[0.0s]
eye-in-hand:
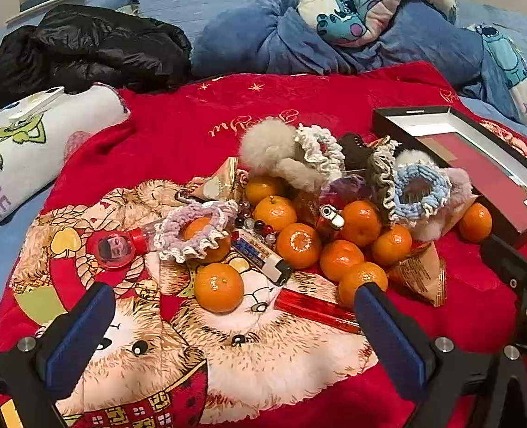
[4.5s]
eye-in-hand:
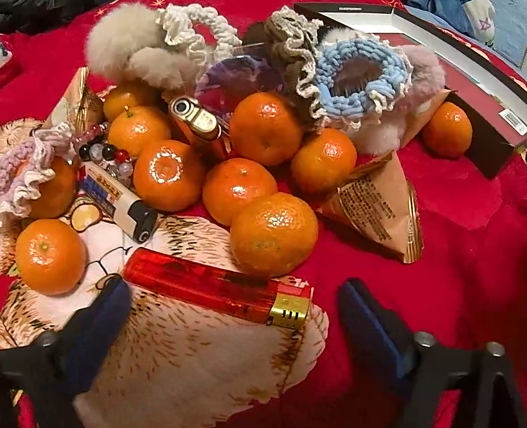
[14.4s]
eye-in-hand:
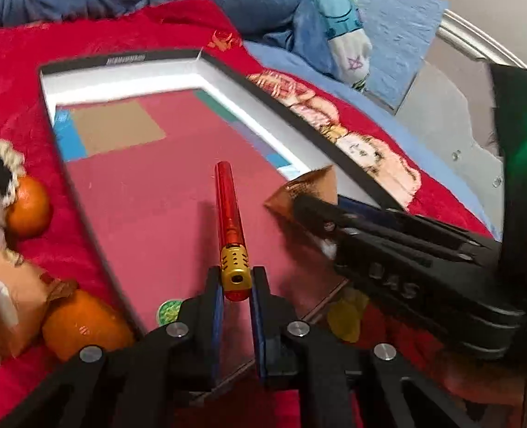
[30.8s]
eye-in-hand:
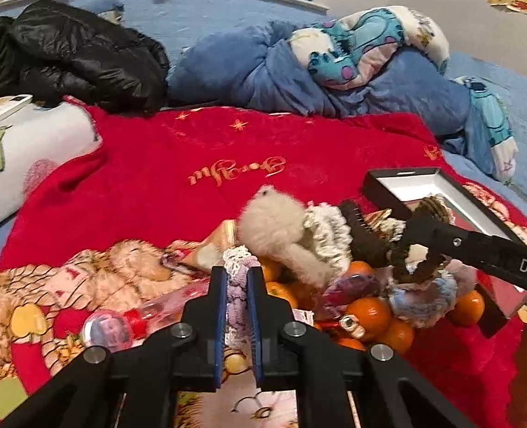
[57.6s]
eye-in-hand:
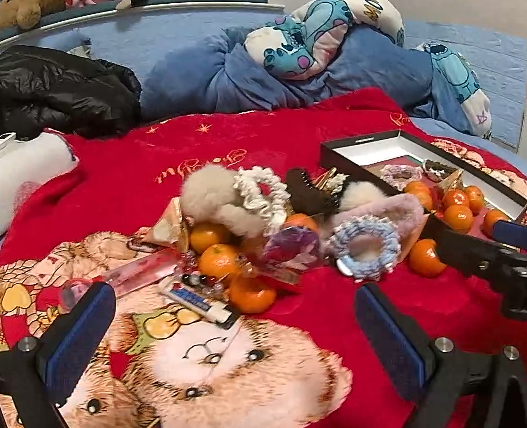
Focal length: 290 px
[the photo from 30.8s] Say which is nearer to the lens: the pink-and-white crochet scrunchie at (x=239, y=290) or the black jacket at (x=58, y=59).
the pink-and-white crochet scrunchie
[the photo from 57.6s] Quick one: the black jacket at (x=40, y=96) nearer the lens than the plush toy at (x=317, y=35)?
yes
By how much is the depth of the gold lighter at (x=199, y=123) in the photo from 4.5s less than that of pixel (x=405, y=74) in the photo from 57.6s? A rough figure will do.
23 in
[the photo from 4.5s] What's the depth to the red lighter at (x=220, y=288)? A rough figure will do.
4 in
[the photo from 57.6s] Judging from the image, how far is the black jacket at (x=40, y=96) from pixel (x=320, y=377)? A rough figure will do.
30 in
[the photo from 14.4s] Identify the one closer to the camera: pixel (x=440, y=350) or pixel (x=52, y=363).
pixel (x=52, y=363)
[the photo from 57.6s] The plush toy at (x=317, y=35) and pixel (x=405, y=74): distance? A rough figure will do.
11 in
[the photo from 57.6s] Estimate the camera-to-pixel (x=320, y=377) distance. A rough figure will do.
7 in
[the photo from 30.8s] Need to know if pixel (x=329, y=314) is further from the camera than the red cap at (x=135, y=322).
yes
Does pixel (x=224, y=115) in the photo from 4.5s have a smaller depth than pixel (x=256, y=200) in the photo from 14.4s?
yes
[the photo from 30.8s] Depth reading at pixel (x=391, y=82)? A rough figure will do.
27 in
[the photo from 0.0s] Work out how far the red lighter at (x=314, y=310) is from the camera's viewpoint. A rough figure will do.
8 in
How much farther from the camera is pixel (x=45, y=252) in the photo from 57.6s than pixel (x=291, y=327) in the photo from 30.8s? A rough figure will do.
6 in
